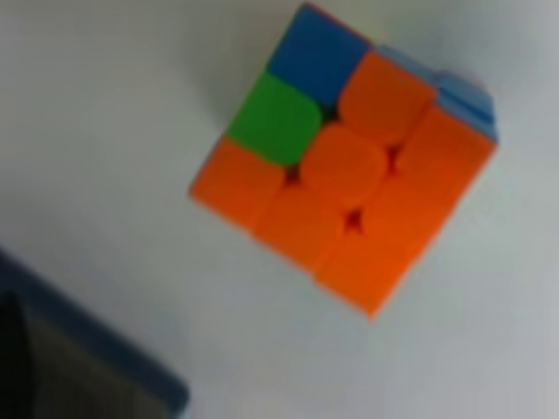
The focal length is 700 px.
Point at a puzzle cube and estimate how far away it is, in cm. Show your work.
Location: (351, 151)
Edge pixels: (250, 94), (448, 215)
Apparent size = √((448 − 250)² + (215 − 94)²) = 232 px
True size ≈ 5.3 cm
Distance from the camera = focal length × true size ÷ apparent size = 700 × 5.3 ÷ 232 = 16.0 cm
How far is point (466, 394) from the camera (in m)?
0.240
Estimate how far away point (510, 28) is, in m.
0.212
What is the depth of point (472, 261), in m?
0.230
